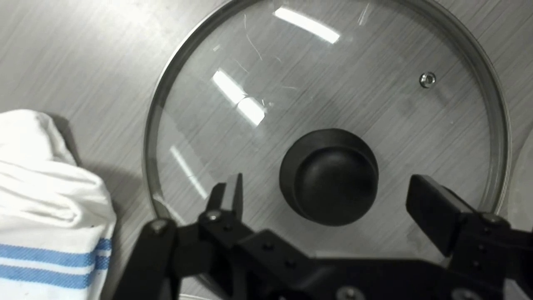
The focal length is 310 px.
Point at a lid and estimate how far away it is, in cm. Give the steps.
Location: (291, 68)
Endpoints: (148, 116), (508, 135)
Apparent span = √((508 - 148)² + (135 - 116)²) = 361 px
Actual span ≈ 24.7 cm
Distance = focal length · actual span / apparent span = 310 · 24.7 / 361 = 21.2 cm
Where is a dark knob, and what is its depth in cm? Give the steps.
Location: (328, 171)
Endpoints: (279, 177), (378, 177)
Apparent span = 378 - 279 = 99 px
Actual span ≈ 5.5 cm
Distance = focal length · actual span / apparent span = 310 · 5.5 / 99 = 17.2 cm
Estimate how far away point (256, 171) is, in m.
0.222
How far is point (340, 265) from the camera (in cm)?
9.2
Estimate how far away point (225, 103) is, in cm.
21.3
